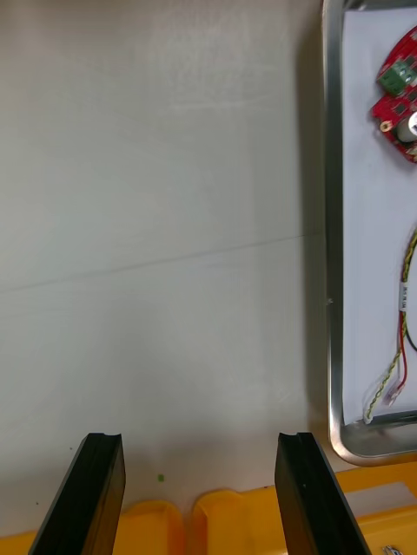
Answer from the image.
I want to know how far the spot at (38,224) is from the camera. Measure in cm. 22.8 cm.
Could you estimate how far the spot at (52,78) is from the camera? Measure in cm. 20.5 cm.
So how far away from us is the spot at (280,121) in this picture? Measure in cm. 22.3 cm.
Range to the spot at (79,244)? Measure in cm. 23.3 cm.
